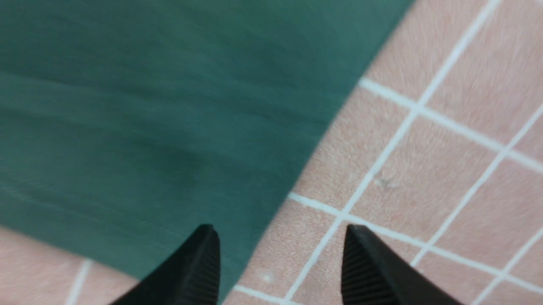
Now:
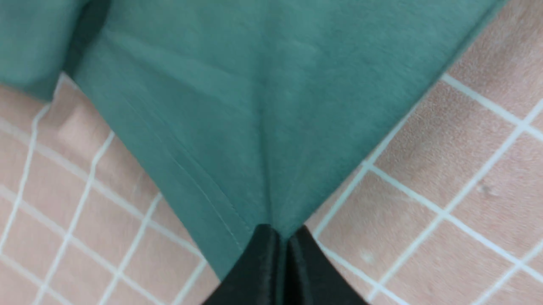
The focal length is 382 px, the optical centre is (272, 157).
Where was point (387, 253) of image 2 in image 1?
[289, 267]
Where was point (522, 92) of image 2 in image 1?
[414, 67]
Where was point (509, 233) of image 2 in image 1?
[412, 221]
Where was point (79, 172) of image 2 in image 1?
out of view
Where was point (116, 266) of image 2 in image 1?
out of view
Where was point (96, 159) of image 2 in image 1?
out of view
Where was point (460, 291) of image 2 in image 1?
hidden
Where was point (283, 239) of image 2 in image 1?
on the gripper
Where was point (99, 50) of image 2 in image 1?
out of view
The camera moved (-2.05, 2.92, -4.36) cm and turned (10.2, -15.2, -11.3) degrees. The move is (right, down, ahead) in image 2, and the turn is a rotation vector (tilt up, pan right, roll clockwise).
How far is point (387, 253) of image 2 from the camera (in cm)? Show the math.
Same point in image 1: (289, 267)
Lens distortion: small
With the camera's turn undone = (289, 267) rotated by (-10.2, 15.2, 11.3) degrees = (367, 364)
Parallax in y = 364 - 253 = 111 px
Pixels from centre = 364 - 157 = 207 px
Depth = (focal length * move down - pixels from centre * move ahead) / parallax = (382 * 2.92 - 207 * (-4.36)) / 111 = (1115.44 - (-902.52)) / 111 = 2017.96 / 111 = 18.2 cm
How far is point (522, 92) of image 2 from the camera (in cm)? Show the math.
Same point in image 1: (414, 67)
Lens distortion: small
With the camera's turn undone = (414, 67) rotated by (-10.2, 15.2, 11.3) degrees = (551, 172)
Parallax in y = 172 - 92 = 80 px
Pixels from centre = 172 - 157 = 15 px
Depth = (focal length * move down - pixels from centre * move ahead) / parallax = (382 * 2.92 - 15 * (-4.36)) / 80 = (1115.44 - (-65.4)) / 80 = 1180.84 / 80 = 14.8 cm
